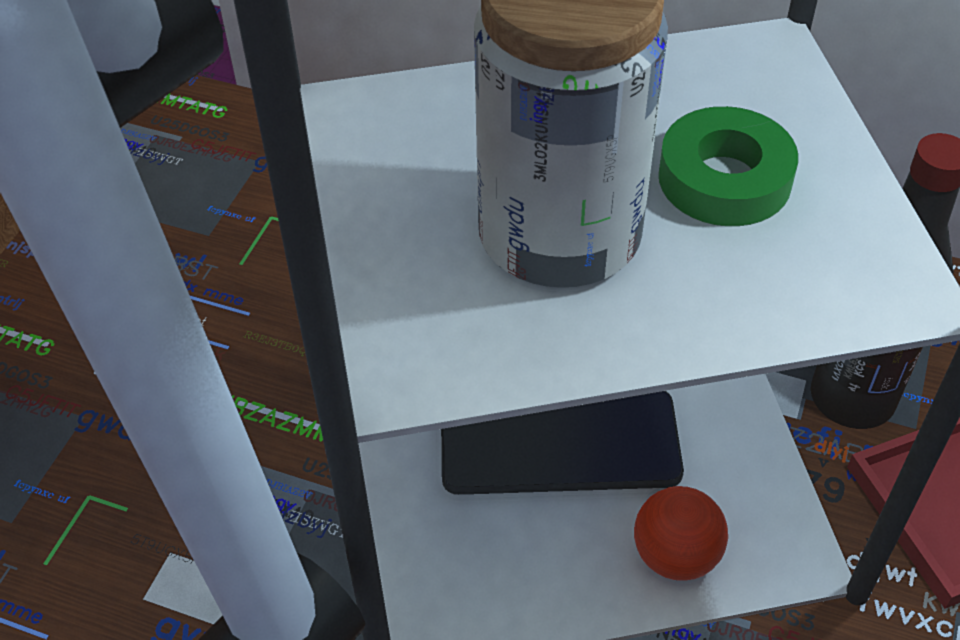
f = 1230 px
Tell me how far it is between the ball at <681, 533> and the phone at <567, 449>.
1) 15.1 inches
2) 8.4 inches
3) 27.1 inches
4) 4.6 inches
4
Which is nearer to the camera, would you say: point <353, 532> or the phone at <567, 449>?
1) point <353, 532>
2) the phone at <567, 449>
1
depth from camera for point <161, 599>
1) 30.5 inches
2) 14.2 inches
1
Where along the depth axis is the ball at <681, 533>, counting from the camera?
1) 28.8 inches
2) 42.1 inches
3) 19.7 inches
1
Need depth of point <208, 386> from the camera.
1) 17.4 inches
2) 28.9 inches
1
